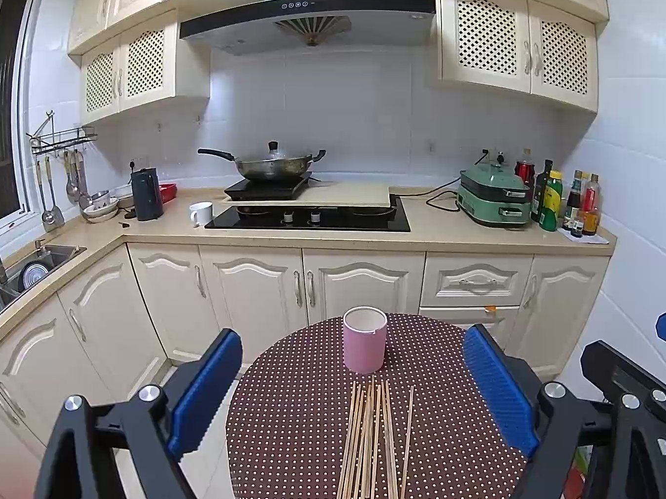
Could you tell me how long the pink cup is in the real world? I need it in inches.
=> ~5.3 inches
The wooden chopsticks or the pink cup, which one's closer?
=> The wooden chopsticks
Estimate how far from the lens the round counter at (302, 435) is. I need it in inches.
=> ~16.6 inches
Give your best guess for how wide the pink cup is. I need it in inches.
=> ~3.2 inches
